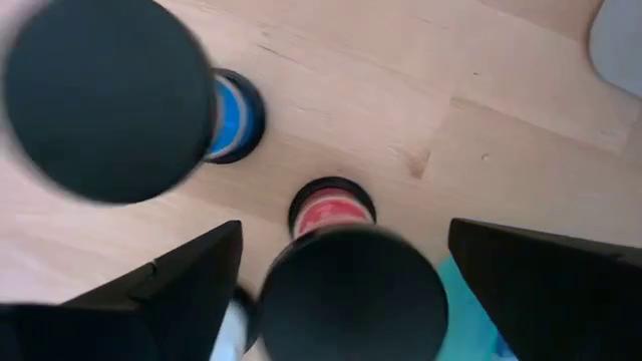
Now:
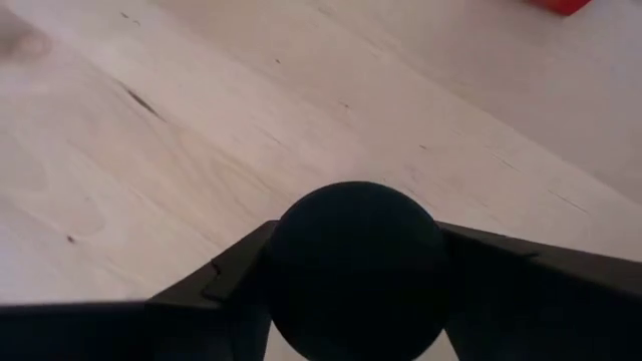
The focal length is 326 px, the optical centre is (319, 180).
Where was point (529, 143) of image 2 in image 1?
out of view
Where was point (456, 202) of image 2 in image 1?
[318, 51]
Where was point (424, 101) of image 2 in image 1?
out of view
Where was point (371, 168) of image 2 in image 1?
[221, 36]
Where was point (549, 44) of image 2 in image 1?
out of view
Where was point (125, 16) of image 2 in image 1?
out of view
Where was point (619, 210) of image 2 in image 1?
[481, 20]
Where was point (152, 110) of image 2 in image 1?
out of view
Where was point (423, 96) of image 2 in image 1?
out of view
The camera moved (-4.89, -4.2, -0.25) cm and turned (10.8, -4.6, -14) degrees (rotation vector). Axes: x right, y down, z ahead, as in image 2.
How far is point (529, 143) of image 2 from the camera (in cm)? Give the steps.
In image 1: out of view, so can't triangulate
Depth by eye ≈ 17.4 cm
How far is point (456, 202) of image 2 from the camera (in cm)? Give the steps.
In image 1: (318, 51)
Lens distortion: small
Corrected for the turn = (318, 51) rotated by (-10.8, 4.6, 14) degrees = (366, 123)
Disparity in x = 366 − 456 = -90 px
Pixels from centre = 366 − 319 = 47 px
Depth = (focal length × move right − pixels from centre × move ahead) ÷ disparity = (326 × (-4.89) − 47 × (-0.25)) ÷ (-90) = (-1594.14 − (-11.75)) ÷ (-90) = -1582.39 ÷ (-90) = 17.6 cm
